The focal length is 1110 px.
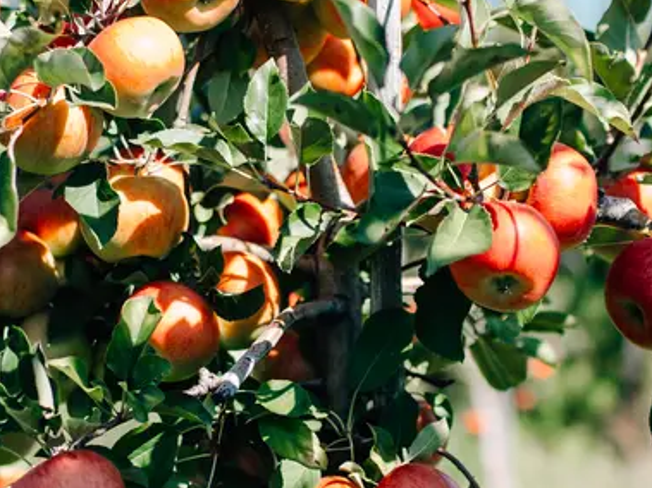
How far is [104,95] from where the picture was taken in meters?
0.95

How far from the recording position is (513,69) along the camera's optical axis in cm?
99

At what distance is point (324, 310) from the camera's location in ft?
4.00

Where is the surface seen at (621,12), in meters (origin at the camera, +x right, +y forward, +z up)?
(0.33, 1.28, 0.26)

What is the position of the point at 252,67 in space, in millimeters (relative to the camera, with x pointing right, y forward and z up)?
(-84, 1278, 198)

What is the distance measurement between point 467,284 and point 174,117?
40 cm

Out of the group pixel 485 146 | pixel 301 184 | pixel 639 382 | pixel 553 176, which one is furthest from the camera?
pixel 639 382

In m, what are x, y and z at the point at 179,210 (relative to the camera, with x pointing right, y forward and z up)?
(-0.15, 1.13, 0.03)

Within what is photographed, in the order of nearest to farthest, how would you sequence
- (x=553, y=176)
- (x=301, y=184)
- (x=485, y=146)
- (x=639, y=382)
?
(x=485, y=146) < (x=553, y=176) < (x=301, y=184) < (x=639, y=382)

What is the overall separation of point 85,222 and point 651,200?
0.62 metres

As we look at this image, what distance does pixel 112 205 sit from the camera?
3.40 feet

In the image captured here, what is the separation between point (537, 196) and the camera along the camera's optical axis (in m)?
1.05

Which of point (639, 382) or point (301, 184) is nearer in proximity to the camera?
point (301, 184)

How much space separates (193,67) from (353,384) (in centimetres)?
39

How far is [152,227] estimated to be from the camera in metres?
1.10

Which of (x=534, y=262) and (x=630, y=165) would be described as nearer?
(x=534, y=262)

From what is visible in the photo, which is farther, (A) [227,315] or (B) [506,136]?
(A) [227,315]

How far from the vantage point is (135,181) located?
109cm

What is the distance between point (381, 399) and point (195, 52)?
45 centimetres

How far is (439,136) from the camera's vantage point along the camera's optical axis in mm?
1087

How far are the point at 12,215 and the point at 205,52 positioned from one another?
0.49m

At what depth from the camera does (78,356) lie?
41.5 inches

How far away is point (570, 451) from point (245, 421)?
798 centimetres
